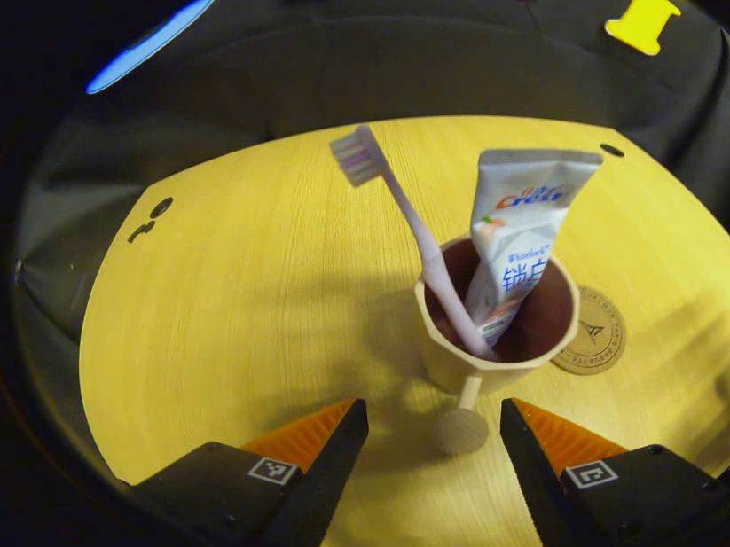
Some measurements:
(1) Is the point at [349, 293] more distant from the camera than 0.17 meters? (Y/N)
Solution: Y
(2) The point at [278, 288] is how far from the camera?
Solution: approximately 0.257 meters
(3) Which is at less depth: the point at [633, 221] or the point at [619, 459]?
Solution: the point at [619, 459]
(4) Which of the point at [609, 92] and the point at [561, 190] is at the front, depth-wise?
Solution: the point at [561, 190]
